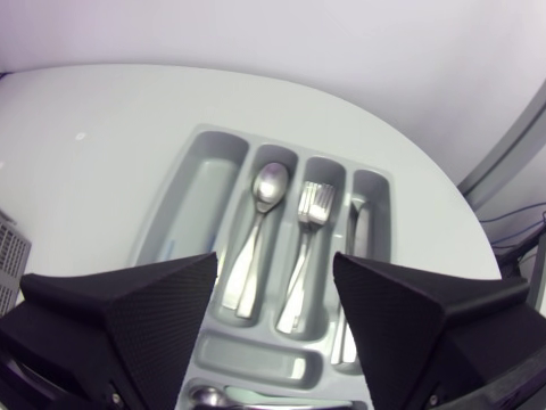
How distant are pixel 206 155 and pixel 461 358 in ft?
1.20

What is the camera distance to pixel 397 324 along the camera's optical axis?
6.1 cm

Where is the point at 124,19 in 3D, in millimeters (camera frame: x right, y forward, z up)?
(-360, 421, 433)

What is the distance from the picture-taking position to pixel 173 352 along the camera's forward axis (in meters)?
0.07

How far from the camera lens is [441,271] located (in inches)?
12.88

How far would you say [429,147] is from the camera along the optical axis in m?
0.62

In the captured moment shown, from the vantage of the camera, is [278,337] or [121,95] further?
[121,95]

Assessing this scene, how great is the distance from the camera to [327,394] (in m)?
0.20

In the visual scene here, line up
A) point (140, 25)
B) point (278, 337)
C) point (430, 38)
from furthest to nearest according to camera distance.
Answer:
point (140, 25)
point (430, 38)
point (278, 337)

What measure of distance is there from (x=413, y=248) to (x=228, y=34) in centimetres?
54.4

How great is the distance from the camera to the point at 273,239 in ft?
1.02

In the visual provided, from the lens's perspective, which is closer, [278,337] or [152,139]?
[278,337]

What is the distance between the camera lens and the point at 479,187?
398 mm

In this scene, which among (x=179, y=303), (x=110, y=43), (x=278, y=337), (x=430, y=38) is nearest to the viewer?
(x=179, y=303)

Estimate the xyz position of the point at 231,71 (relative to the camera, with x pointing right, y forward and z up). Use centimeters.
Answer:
(-9.8, 54.0, 31.0)

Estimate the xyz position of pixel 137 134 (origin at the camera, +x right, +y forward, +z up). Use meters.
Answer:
(-0.233, 0.387, 0.117)

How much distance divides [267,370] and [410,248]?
260mm

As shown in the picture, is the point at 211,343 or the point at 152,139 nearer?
the point at 211,343

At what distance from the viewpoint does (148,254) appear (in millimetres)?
259

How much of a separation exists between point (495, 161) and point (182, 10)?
70.6 cm

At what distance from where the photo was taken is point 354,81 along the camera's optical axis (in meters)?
0.52

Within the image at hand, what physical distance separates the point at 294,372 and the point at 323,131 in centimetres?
38.4

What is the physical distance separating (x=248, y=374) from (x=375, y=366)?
202 mm
